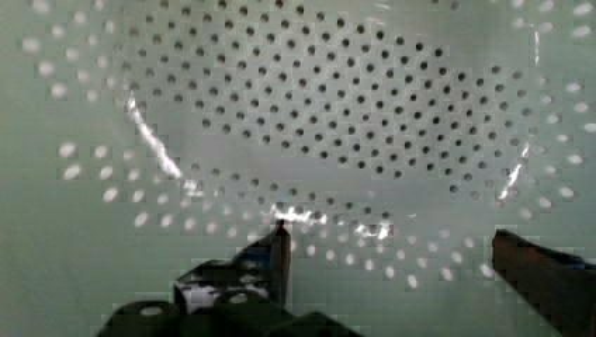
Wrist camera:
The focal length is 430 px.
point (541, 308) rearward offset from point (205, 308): 34 mm
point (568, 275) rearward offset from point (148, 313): 29 mm
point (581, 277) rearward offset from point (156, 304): 22 mm
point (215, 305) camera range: 103 mm
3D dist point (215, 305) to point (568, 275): 99 mm
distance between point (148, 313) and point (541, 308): 119 mm
